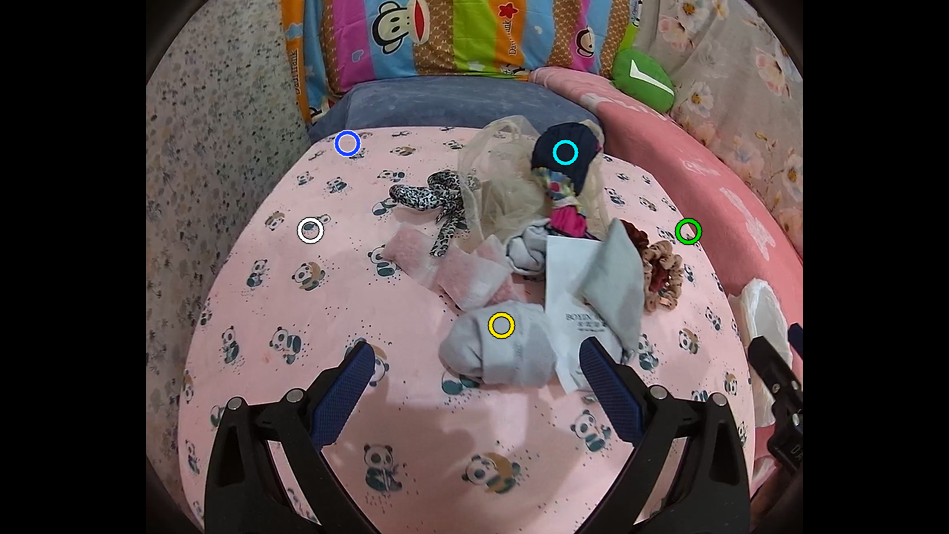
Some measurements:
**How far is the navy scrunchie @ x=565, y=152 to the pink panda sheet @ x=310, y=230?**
approx. 257 millimetres

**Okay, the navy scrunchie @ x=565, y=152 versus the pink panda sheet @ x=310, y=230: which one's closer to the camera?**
the navy scrunchie

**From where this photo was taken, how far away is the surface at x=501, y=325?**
approx. 142 millimetres

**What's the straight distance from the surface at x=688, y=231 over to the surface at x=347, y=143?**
approx. 590 millimetres

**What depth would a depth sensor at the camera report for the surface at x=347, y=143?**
approx. 349 millimetres

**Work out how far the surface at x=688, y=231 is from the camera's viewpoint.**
approx. 305 millimetres

